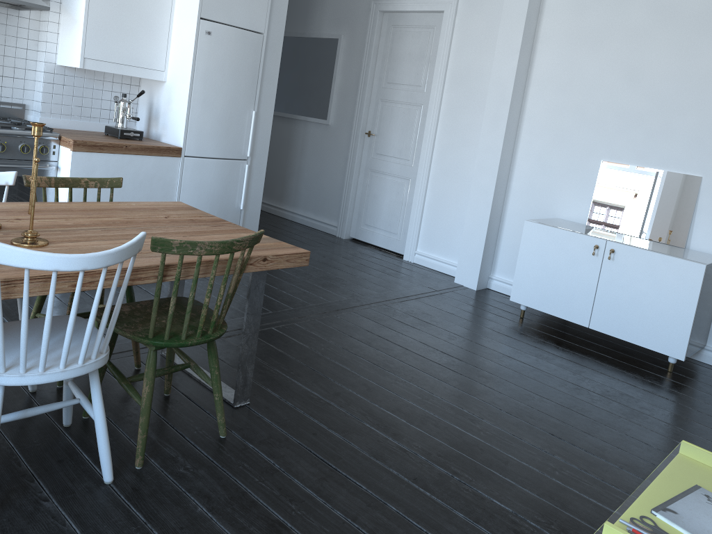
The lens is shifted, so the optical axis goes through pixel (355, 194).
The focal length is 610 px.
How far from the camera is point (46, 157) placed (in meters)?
3.94

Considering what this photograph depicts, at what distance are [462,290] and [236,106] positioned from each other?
2.36m

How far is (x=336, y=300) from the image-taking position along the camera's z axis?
4300mm

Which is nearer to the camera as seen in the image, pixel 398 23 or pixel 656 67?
pixel 656 67

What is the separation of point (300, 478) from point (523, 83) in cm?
378

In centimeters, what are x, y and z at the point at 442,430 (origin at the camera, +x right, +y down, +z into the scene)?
(38, 104, 269)

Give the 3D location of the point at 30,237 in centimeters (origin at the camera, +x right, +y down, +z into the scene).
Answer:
(-109, 15, 205)

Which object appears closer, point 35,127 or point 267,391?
point 35,127

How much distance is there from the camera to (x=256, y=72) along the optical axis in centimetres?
479

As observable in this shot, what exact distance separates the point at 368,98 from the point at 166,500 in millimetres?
4787

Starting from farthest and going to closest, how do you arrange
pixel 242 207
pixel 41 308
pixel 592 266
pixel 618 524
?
pixel 618 524 → pixel 242 207 → pixel 592 266 → pixel 41 308

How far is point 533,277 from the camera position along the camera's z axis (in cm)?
442

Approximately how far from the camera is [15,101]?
14.3 feet

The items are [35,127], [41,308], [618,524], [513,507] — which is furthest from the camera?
[618,524]

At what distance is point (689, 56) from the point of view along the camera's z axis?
4252mm

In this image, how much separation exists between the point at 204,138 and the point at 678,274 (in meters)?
3.34

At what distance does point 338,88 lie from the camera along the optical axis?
6.52 meters

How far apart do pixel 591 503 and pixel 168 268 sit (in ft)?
5.87

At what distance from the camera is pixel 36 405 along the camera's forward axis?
2405mm

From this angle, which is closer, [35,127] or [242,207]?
[35,127]

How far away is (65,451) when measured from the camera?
214 centimetres

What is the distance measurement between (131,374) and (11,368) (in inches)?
41.5

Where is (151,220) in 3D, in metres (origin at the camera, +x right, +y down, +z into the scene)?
(-0.90, 0.12, 2.71)
